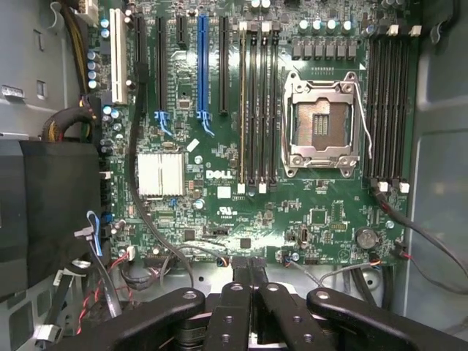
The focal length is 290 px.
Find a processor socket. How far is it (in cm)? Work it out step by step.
Location: (320, 126)
Edges: (320, 167), (321, 81)
Span in pixels = √((321 - 320)² + (167 - 81)²) = 86 px
True span ≈ 8.3 cm
Depth = focal length · true span / span in pixels = 290 · 8.3 / 86 = 28.0 cm
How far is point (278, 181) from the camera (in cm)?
29.2
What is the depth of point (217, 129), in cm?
28.8
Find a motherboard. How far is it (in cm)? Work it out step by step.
Location: (278, 109)
Edges: (103, 132), (412, 132)
Span in pixels = 412 - 103 = 309 px
True span ≈ 30.9 cm
Depth = focal length · true span / span in pixels = 290 · 30.9 / 309 = 29.0 cm
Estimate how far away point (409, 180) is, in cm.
28.7
